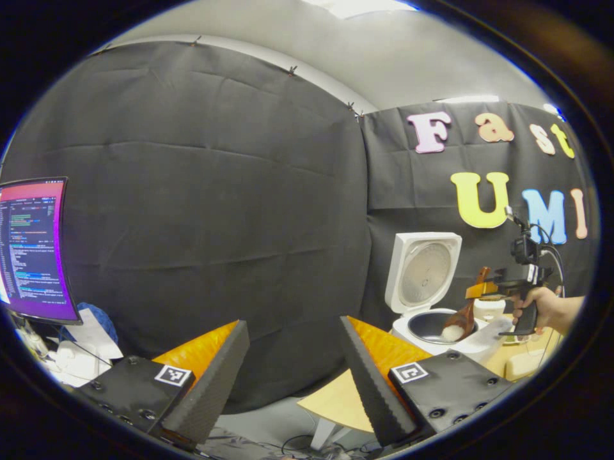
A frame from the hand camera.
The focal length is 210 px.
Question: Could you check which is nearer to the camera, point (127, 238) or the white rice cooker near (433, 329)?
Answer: That's point (127, 238).

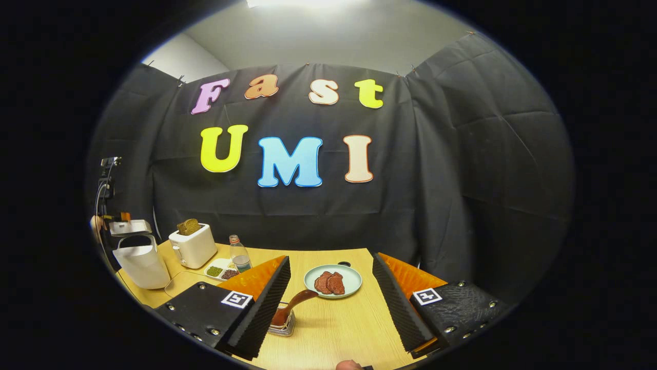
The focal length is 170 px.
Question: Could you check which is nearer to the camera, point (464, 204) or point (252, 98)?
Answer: That's point (464, 204).

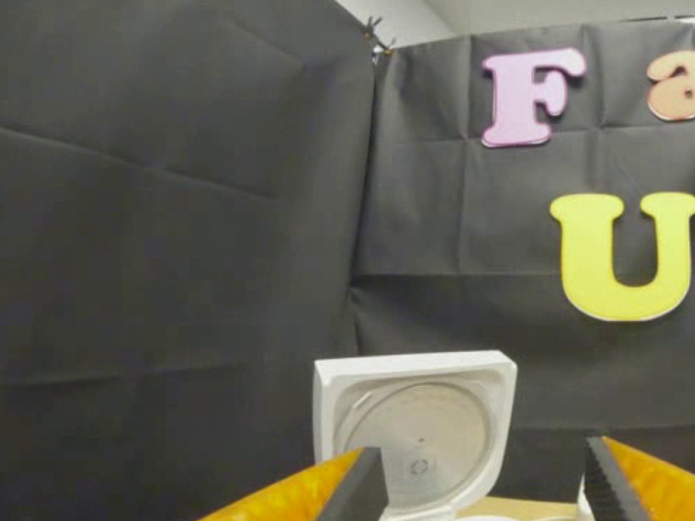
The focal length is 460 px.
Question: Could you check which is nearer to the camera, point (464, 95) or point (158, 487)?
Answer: That's point (158, 487).

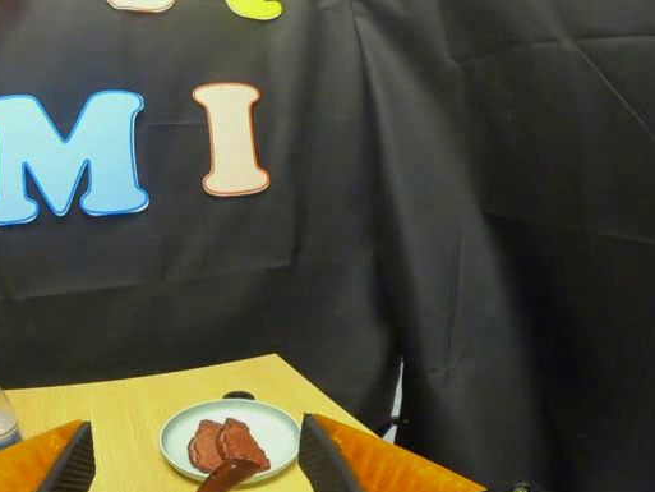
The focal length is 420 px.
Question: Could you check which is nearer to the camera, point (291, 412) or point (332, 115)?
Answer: That's point (291, 412).

